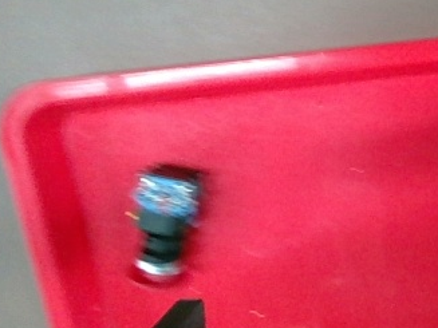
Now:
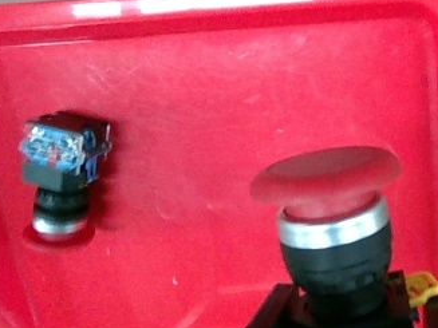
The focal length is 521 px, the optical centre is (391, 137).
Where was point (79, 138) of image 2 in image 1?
[188, 188]
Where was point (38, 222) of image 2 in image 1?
[142, 262]
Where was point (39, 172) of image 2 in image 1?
[154, 219]
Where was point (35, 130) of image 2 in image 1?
[148, 181]
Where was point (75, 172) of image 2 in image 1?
[186, 218]
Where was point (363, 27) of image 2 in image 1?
[428, 80]
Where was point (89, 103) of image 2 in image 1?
[187, 155]
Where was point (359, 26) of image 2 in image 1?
[424, 79]
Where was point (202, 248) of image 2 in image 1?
[283, 281]
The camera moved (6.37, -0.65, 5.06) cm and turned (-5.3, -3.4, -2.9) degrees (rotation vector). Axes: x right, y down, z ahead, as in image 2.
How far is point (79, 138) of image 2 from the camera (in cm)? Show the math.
Match in image 1: (188, 188)
Lens distortion: small
Without the rotation = (188, 188) rotated by (5.3, 3.4, 2.9) degrees = (223, 130)
Disparity in x = 223 - 79 = 144 px
Pixels from centre = 223 - 391 = -168 px
Depth = (focal length * move right - pixels from centre * move ahead) / disparity = (521 * 6.37 - (-168) * 5.06) / 144 = (3318.77 - (-850.08)) / 144 = 4168.85 / 144 = 29.0 cm
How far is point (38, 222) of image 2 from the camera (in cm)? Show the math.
Match in image 1: (142, 262)
Lens distortion: too large to triangulate
Depth: about 30.4 cm
